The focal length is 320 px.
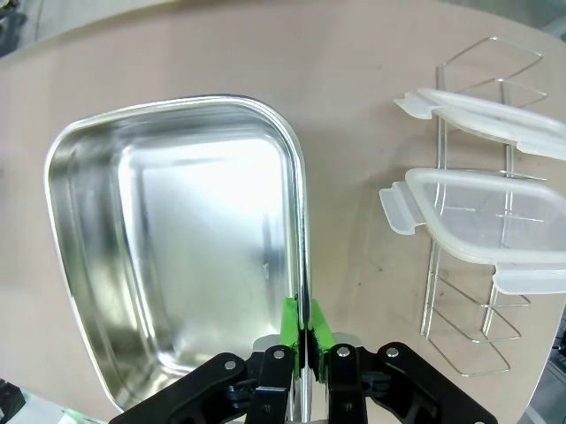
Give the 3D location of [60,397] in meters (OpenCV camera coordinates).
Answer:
(-0.389, 0.310, 0.402)

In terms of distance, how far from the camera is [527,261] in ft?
0.517

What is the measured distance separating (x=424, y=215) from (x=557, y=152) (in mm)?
101

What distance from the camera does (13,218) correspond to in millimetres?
354

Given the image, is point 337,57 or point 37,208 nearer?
point 337,57

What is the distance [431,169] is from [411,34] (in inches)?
5.82

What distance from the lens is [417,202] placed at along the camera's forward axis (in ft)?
0.712

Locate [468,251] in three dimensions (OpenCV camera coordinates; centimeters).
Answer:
(11.0, 1.8, 17.0)

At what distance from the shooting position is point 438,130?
29.8cm

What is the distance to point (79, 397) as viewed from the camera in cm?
39.5

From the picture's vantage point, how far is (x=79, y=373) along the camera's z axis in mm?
385

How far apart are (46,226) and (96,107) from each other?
0.176m

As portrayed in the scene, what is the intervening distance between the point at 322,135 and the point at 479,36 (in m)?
0.228

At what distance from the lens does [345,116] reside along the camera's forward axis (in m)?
0.305

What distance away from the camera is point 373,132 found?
0.999ft

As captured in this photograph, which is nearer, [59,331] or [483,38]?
[483,38]

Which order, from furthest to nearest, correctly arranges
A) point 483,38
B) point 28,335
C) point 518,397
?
point 28,335 → point 518,397 → point 483,38
